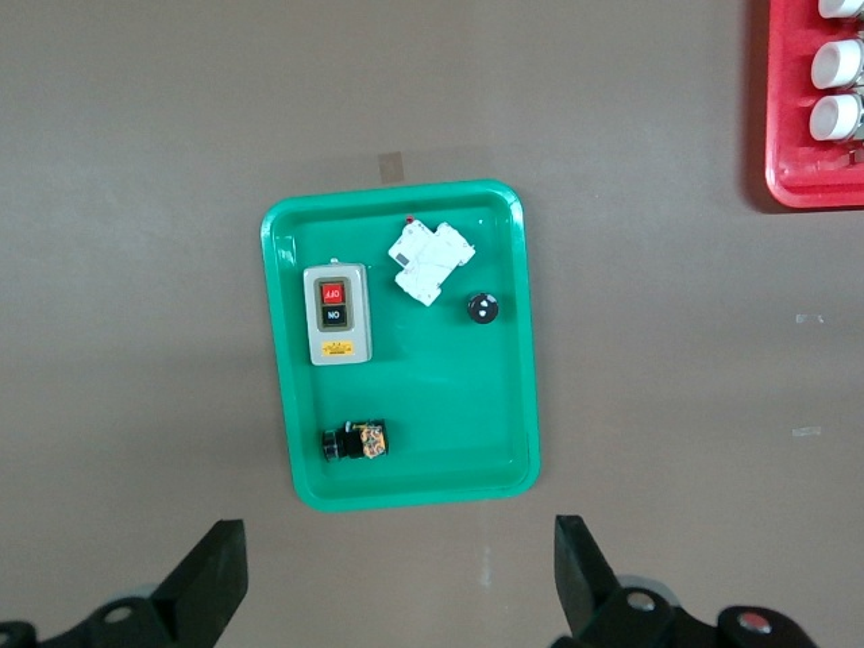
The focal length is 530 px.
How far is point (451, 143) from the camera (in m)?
0.537
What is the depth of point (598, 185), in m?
0.543
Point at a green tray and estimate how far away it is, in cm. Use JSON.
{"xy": [448, 378], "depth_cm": 56.8}
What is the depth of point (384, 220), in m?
0.545
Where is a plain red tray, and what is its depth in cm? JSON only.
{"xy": [812, 174], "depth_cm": 54.3}
